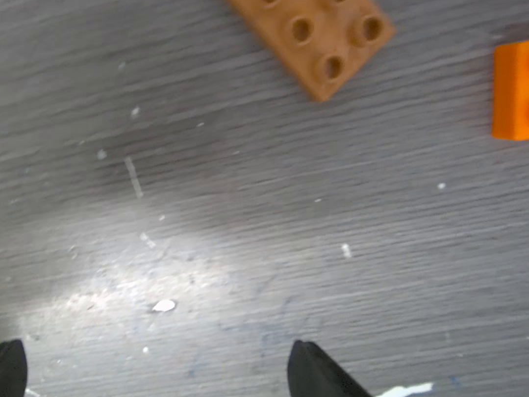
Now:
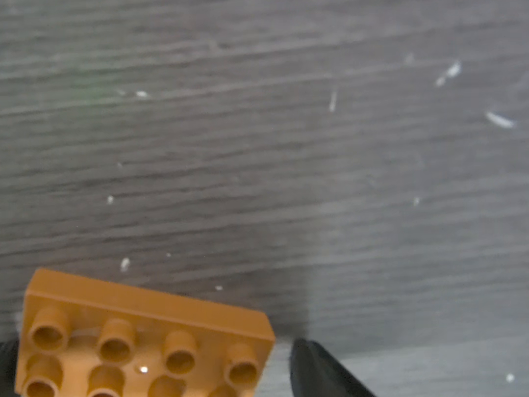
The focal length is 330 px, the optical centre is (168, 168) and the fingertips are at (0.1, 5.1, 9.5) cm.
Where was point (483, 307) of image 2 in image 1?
[400, 123]
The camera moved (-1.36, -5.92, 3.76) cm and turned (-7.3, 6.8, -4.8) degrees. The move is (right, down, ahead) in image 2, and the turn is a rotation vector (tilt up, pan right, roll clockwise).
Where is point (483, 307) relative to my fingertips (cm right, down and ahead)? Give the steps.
Match in image 1: (400, 123)
Lens distortion: small
Without the rotation = (400, 123) rotated by (7.3, -6.8, 4.8) degrees = (354, 101)
Parallax in y = 101 − 307 = -206 px
Pixels from centre = 101 − 168 = -67 px
Depth = (focal length × move down − pixels from centre × move ahead) ÷ parallax = (330 × (-5.92) − (-67) × 3.76) ÷ (-206) = (-1953.6 − (-251.92)) ÷ (-206) = -1701.68 ÷ (-206) = 8.3 cm
Right of the camera ≈ 7.9 cm
Down from the camera ≈ 3.3 cm
Offset = (right, down, depth) − fingertips = (7.9, 3.3, 8.3) − (0.1, 5.1, 9.5) = (7.8, -1.8, -1.2) cm
Would the fingertips close on that exact spot? no
